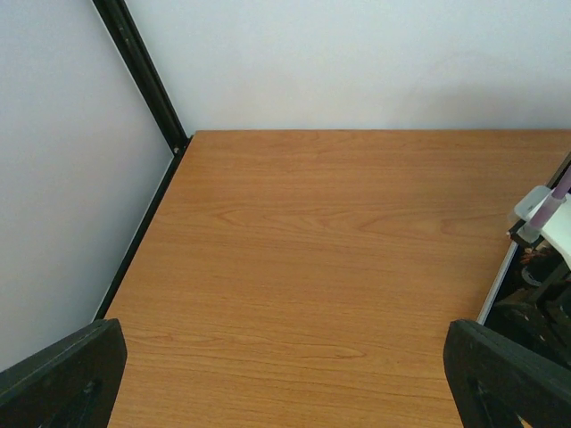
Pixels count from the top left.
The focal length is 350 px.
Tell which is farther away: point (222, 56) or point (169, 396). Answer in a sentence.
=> Point (222, 56) lies farther out.
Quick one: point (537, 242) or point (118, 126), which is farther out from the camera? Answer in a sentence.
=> Point (118, 126) is further.
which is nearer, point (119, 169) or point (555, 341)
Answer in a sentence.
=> Point (555, 341) is nearer the lens.
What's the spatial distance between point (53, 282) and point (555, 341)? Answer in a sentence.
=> It comes to 54.5 centimeters.
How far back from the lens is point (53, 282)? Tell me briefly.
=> Somewhere near 43.3 centimeters.
